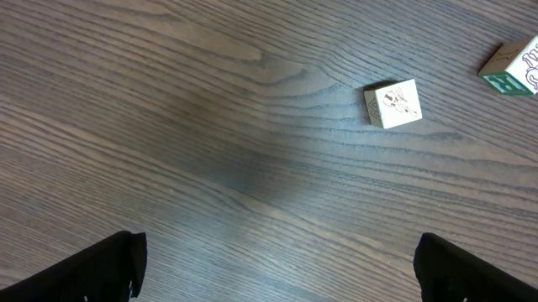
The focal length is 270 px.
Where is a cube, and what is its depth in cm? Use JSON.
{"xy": [392, 103], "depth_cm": 20.3}
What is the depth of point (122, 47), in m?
0.230
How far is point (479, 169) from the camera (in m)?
0.241
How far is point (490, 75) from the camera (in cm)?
21.4
